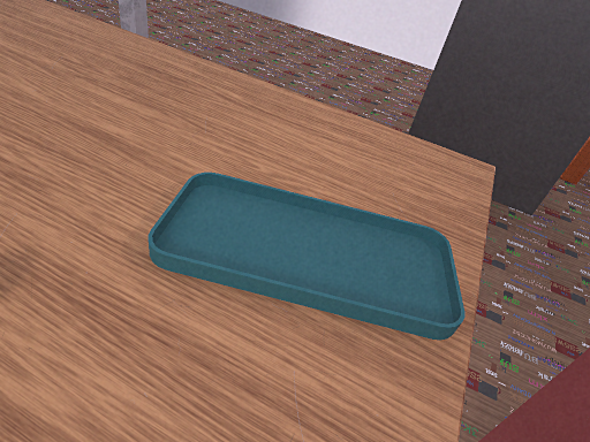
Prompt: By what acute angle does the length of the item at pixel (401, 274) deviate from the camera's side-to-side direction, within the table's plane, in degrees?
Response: ~10°

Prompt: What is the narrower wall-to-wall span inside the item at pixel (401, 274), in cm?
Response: ~13.9 cm

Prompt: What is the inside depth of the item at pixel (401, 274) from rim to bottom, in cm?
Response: ~1.6 cm

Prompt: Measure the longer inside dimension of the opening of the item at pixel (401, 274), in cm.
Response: ~30.2 cm

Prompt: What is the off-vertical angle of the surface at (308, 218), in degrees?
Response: ~90°

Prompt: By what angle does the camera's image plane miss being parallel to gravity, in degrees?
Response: ~39°

